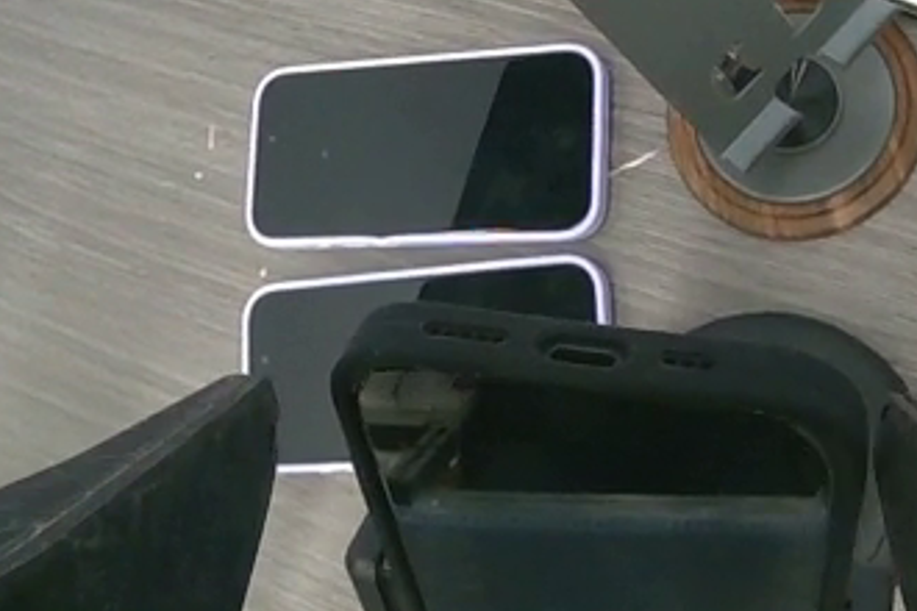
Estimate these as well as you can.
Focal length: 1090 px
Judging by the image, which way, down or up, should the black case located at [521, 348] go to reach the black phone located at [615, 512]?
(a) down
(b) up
a
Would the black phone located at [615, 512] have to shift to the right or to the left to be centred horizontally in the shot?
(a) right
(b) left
b
